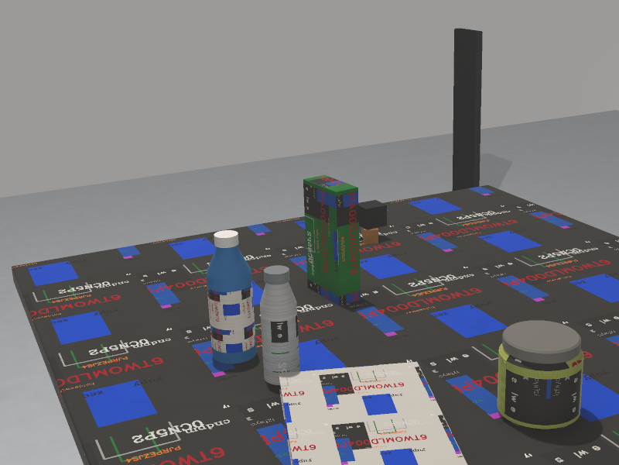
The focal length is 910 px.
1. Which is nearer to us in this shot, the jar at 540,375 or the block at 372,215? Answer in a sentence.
Looking at the jar at 540,375 and the block at 372,215, the camera sits closer to the jar.
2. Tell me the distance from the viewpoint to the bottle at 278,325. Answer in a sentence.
From the lens, the bottle at 278,325 is about 106.8 cm away.
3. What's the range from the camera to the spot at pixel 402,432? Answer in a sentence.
The camera sees the spot at pixel 402,432 at a depth of 93.9 cm.
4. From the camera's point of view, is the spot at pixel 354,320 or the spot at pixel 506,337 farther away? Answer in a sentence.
Of the two, the spot at pixel 506,337 and the spot at pixel 354,320, the farther is the spot at pixel 354,320.
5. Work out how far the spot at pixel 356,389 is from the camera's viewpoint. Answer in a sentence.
In this image, the depth of the spot at pixel 356,389 is roughly 103.1 cm.
